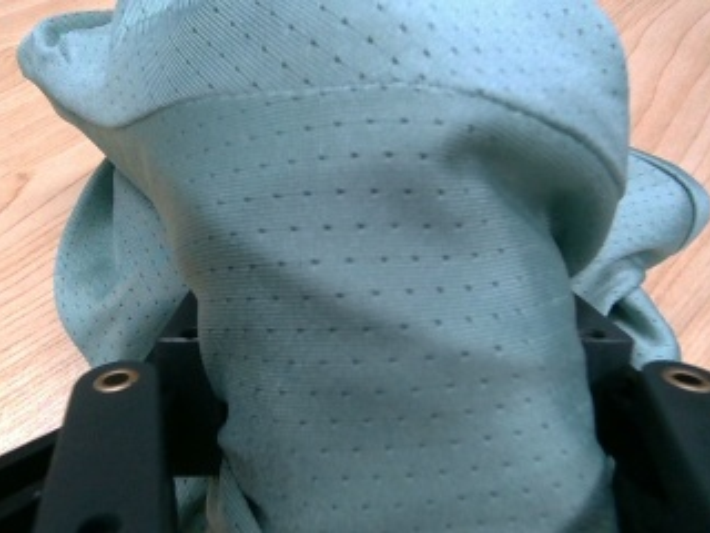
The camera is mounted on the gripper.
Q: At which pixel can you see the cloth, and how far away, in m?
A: [376, 276], 0.061m
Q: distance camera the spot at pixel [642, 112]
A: 0.209m
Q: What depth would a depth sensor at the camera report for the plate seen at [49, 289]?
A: can't see any plate
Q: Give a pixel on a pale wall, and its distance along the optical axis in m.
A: no pale wall visible
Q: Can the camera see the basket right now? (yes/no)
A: no
